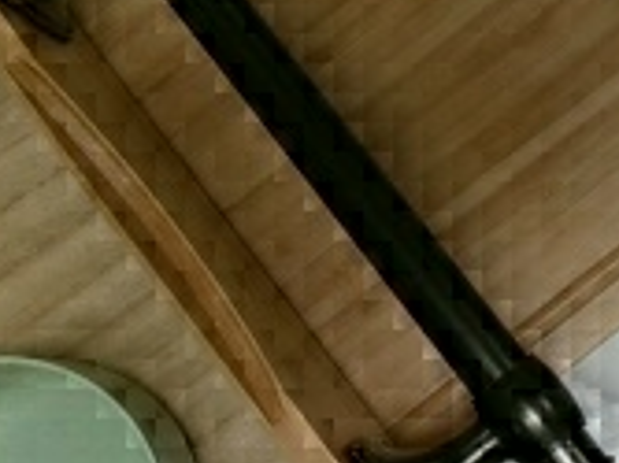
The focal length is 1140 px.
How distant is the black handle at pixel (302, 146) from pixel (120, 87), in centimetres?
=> Around 10.7cm.
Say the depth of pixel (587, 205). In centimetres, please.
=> Around 42.5cm.
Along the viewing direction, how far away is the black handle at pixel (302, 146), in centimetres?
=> Around 37.5cm.
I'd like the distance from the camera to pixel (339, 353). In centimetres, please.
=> Around 43.9cm.
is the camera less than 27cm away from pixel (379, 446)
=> Nope.
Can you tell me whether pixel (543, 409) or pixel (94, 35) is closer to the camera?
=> Pixel (543, 409).
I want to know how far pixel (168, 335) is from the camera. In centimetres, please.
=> Around 44.0cm.
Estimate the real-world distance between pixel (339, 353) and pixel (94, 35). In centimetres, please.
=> Around 15.9cm.
